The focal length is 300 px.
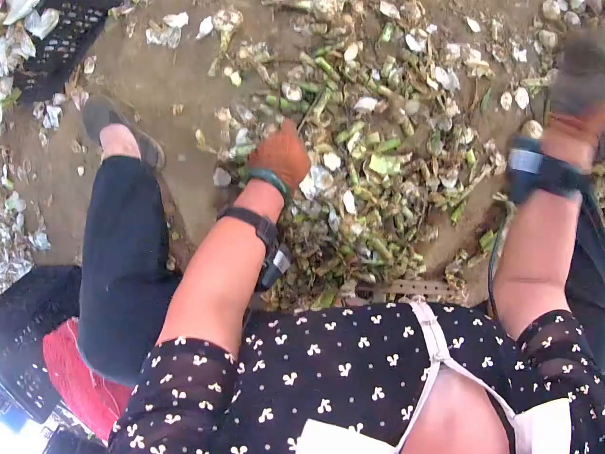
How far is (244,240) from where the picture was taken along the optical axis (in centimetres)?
31.0

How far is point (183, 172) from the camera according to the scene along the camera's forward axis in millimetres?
543

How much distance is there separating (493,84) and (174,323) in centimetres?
58.8

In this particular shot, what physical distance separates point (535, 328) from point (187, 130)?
578 mm

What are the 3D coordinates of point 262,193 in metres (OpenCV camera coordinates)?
(-0.052, -0.043, 0.376)

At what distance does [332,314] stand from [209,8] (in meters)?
0.50

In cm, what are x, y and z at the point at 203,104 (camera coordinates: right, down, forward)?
(-17.3, -21.2, 46.3)

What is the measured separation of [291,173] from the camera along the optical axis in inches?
15.79

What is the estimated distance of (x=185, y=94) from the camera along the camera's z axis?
460mm

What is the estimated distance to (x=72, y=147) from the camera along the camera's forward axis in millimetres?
516

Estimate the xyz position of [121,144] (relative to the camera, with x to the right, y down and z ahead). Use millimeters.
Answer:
(-316, -138, 429)

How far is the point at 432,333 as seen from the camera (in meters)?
0.20

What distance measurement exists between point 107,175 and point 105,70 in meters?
0.26

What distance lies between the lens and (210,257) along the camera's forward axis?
0.893 ft

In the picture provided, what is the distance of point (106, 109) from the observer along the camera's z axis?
482mm

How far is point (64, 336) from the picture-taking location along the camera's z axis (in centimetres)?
37.0
